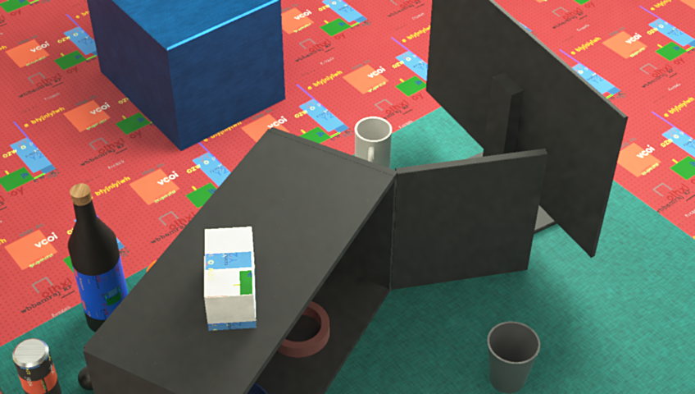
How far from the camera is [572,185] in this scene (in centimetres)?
186.3

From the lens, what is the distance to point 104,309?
5.989 feet

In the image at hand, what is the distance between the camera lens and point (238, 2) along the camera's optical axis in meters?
3.089

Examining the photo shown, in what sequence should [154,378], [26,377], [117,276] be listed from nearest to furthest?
[154,378], [26,377], [117,276]

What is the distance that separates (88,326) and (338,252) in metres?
0.509

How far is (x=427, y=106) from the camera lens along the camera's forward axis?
3.348 meters

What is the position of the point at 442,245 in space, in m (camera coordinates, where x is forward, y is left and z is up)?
(1.880, -0.160, -0.080)

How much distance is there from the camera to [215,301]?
1482 mm

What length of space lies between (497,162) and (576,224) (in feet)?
0.730

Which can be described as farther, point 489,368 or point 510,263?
point 510,263

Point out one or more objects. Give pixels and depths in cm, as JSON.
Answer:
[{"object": "monitor", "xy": [527, 109], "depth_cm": 189.8}, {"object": "mug", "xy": [374, 140], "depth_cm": 207.1}]

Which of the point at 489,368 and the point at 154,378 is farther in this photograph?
the point at 489,368

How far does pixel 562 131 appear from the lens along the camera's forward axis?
1.829 meters

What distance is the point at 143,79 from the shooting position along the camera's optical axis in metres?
3.178

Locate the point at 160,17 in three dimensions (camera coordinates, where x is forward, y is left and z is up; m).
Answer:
(3.038, 0.506, 0.483)

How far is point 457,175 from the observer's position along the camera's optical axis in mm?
1768

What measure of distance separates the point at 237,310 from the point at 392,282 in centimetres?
48.1

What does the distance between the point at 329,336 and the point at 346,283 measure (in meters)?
0.118
